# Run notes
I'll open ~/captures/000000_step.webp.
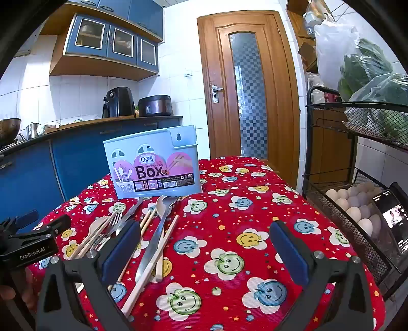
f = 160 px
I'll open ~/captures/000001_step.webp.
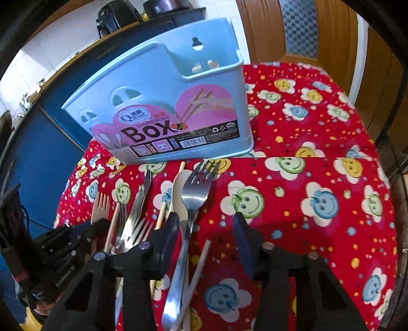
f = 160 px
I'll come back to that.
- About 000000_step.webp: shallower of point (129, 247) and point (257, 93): point (129, 247)
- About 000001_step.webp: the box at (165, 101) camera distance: 114 mm
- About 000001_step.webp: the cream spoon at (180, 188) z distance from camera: 155 mm
